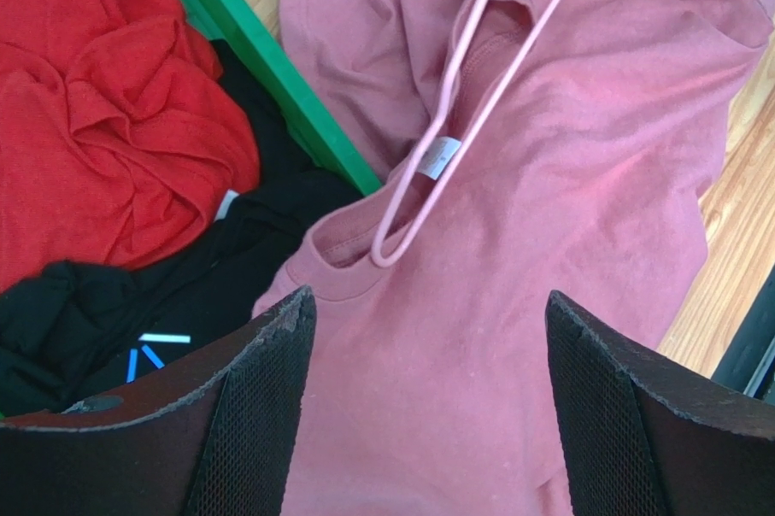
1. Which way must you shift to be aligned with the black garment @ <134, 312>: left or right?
Left
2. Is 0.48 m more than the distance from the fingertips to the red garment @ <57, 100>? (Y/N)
Y
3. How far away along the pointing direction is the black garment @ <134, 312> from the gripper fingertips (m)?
0.07 m
